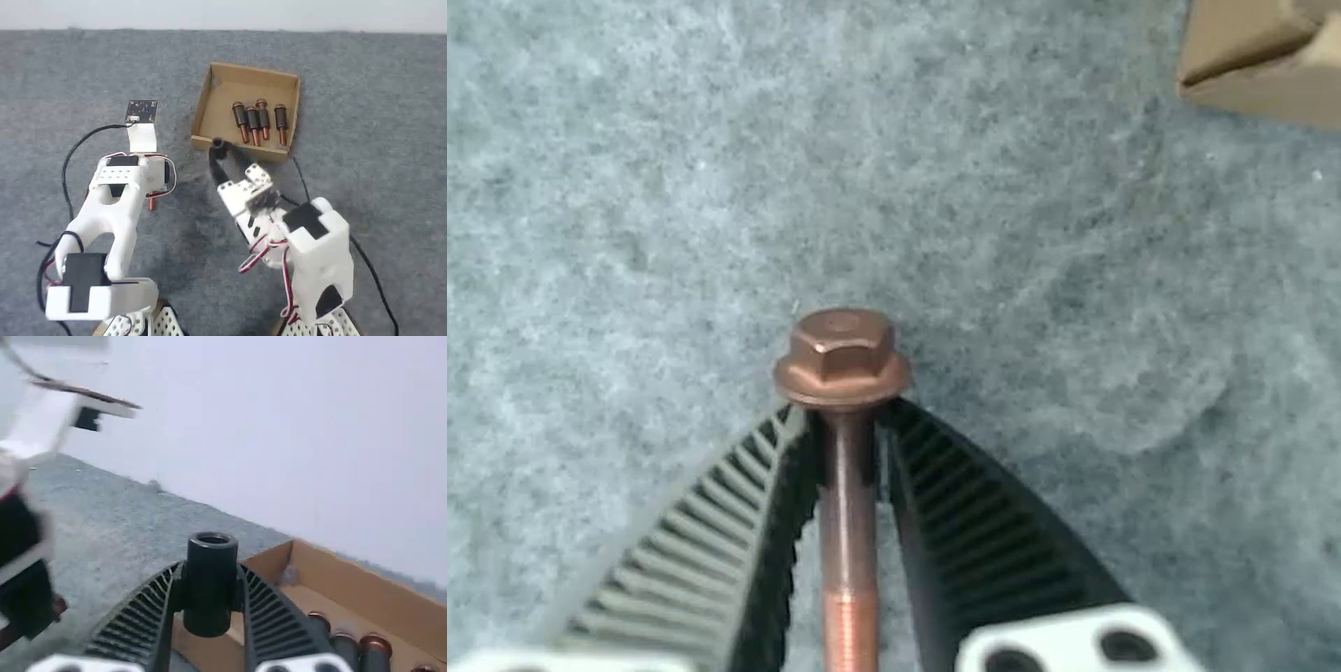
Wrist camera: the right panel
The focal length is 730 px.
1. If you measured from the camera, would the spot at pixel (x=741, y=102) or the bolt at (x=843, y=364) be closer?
The bolt at (x=843, y=364), it seems.
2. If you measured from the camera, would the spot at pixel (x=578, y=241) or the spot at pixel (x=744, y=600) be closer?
The spot at pixel (x=744, y=600), it seems.
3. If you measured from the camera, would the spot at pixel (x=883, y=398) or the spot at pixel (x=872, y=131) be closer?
The spot at pixel (x=883, y=398), it seems.
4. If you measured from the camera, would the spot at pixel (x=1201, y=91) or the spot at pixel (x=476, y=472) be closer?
The spot at pixel (x=1201, y=91), it seems.
